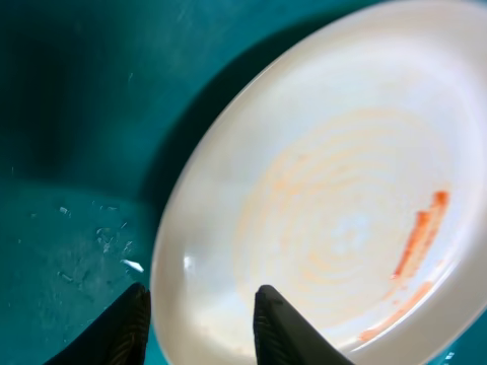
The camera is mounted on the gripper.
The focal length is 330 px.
Seen from the wrist camera, the white plate at (348, 198) is offset from the fingertips by 2.4 in right.
In the gripper's forward direction, the gap from the tips to the white plate at (348, 198) measures 2.0 in.
